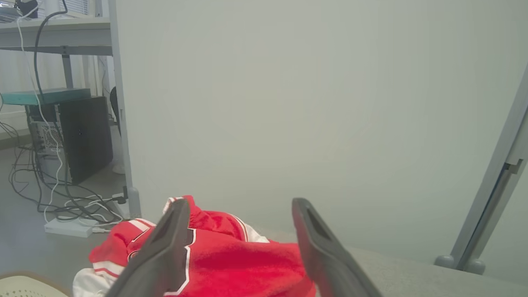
Within the frame, could more equal-width items be lined up side by side to the right of the computer tower at (77,129) than to its left?
Yes
A person stands in front of the camera, facing it. Which of their hands, right or left, is farther from the computer tower at (77,129)?
Left
